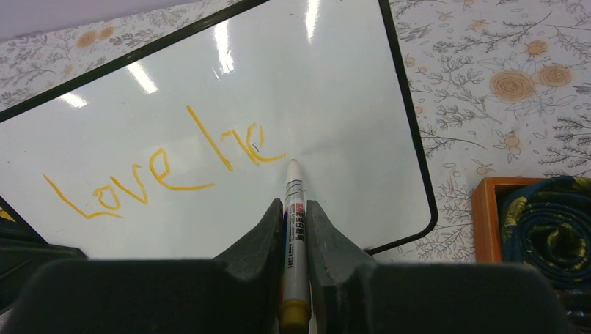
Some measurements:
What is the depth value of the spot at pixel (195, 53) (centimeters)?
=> roughly 19.4 centimeters
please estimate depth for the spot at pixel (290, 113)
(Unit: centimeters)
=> roughly 21.7 centimeters
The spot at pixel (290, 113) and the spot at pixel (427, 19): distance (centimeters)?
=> roughly 27.7 centimeters
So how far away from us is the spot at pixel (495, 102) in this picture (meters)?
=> roughly 0.320 meters
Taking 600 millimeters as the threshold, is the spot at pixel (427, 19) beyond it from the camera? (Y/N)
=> N
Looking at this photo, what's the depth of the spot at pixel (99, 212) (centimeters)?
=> roughly 23.5 centimeters
